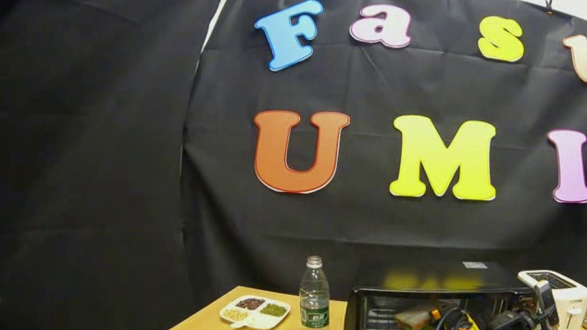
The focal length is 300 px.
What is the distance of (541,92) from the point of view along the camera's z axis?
718 mm

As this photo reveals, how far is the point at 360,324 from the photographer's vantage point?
1.251 feet

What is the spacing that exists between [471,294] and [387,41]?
89.1 centimetres

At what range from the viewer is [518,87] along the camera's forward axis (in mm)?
759

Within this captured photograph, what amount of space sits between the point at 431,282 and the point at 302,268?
1.610 ft

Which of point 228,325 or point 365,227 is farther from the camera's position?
point 365,227

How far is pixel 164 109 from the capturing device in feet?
2.854

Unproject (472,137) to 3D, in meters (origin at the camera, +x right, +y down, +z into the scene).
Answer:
(0.535, -0.113, 0.783)

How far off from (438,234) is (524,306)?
45.4cm

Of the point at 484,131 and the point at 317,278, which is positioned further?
the point at 484,131

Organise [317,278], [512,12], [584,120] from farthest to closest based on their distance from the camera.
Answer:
[512,12], [584,120], [317,278]

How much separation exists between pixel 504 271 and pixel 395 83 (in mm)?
691

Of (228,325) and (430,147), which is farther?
(430,147)

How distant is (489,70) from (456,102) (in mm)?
201

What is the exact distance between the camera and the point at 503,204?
705 millimetres

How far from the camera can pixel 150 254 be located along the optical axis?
79.2 cm

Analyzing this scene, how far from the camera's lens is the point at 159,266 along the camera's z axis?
80.8cm

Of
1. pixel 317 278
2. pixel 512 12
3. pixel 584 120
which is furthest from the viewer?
pixel 512 12

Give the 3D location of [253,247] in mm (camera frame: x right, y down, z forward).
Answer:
(-134, 277, 873)

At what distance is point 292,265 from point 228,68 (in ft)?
2.505

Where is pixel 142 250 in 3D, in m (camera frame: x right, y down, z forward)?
(-0.474, 0.251, 0.770)

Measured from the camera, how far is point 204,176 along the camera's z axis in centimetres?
93.1

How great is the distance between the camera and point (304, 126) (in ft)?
2.946
